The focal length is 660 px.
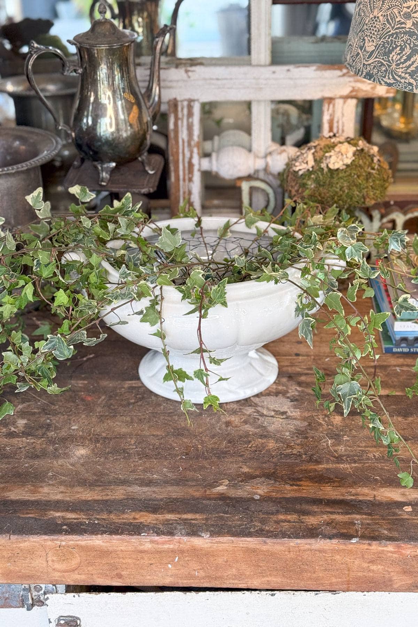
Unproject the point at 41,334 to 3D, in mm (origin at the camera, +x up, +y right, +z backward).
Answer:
(-35, -273, -1075)

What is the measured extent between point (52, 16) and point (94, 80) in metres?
0.50

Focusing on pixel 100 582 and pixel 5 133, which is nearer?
pixel 100 582

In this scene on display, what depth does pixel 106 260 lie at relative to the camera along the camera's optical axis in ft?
2.89

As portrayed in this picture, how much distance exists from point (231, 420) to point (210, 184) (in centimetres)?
73

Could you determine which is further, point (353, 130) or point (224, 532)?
point (353, 130)

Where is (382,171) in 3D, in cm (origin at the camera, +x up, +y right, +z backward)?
(25, 31, -118)

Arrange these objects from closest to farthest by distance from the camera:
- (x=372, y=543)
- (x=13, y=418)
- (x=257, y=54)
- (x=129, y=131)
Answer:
(x=372, y=543), (x=13, y=418), (x=129, y=131), (x=257, y=54)

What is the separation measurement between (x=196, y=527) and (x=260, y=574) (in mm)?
90

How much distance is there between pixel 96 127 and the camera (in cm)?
109

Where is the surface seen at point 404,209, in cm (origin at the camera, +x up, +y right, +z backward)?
(22, 41, -138)

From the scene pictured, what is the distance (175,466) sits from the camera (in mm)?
825

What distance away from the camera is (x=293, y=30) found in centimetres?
134

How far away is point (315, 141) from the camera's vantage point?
1.21 m

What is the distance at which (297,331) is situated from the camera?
108 cm

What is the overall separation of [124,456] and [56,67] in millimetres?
983

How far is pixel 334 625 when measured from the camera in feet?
2.66

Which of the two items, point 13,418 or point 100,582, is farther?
point 13,418

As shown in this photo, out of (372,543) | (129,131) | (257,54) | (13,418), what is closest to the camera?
(372,543)

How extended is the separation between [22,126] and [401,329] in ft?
2.72

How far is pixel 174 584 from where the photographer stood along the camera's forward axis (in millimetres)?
759

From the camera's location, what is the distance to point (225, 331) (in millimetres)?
829

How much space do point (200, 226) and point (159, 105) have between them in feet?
1.11
